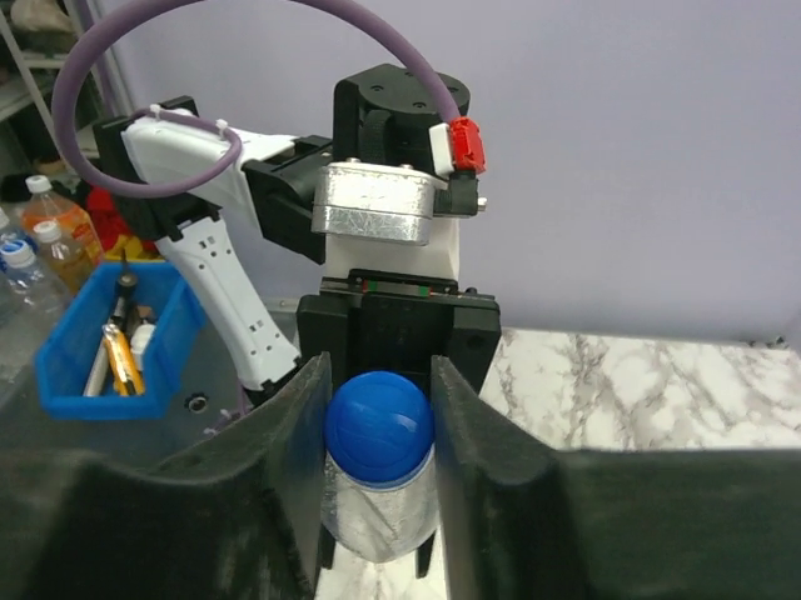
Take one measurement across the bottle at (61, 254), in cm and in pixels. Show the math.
Real size ≈ 5.5 cm
Endpoints: (49, 265), (75, 242)
Apparent size = √((75 - 49)² + (265 - 242)²) = 35 px
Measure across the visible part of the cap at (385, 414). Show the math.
Real size ≈ 2.9 cm
Endpoints: (354, 477), (404, 378)
Apparent size = √((404 - 354)² + (477 - 378)²) = 111 px
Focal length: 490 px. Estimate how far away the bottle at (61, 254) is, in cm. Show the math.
Depth = focal length × real size / apparent size = 490 × 5.5 / 35 = 77.0 cm
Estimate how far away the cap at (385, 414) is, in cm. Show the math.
Depth = focal length × real size / apparent size = 490 × 2.9 / 111 = 12.8 cm
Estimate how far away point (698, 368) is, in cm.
77.6
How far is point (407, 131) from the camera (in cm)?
23.0
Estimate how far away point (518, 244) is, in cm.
76.9
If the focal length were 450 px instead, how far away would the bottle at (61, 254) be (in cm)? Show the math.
Depth = focal length × real size / apparent size = 450 × 5.5 / 35 = 70.7 cm
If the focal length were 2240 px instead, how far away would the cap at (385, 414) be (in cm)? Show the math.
Depth = focal length × real size / apparent size = 2240 × 2.9 / 111 = 58.5 cm
